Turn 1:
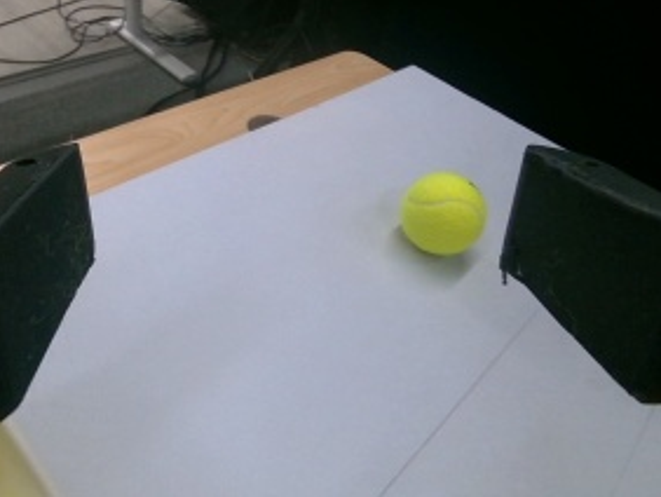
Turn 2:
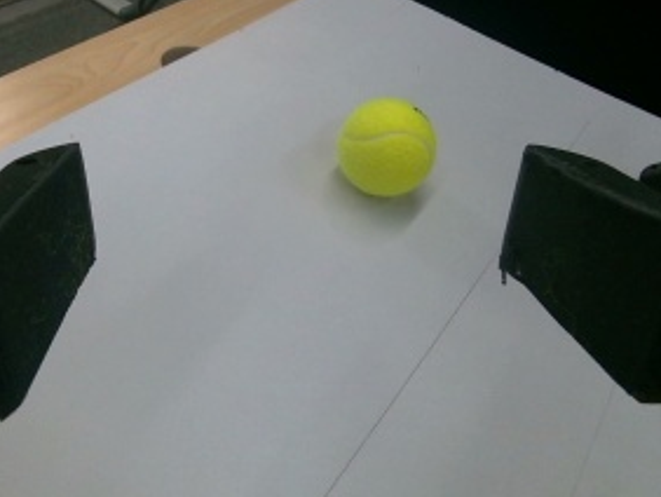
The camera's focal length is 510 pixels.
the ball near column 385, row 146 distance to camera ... 321 mm
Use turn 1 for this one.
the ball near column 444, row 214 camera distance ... 385 mm
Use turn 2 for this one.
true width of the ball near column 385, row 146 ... 63 mm
